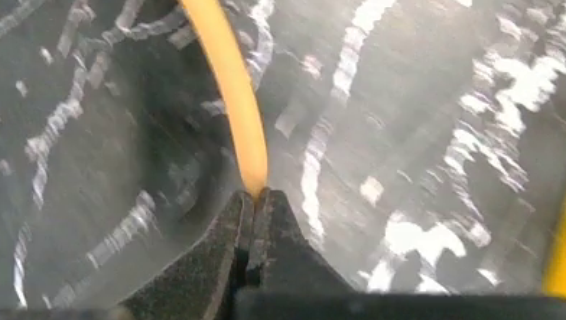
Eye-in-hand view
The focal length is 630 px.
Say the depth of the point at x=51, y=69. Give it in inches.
Around 6.4 in
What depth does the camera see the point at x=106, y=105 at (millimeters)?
Around 168 mm
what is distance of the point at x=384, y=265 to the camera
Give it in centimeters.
Around 19.7 cm
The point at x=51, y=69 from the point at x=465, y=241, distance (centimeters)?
Around 13.2 cm
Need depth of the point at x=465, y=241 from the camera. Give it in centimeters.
Around 19.8 cm
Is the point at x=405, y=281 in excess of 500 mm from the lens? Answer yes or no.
No
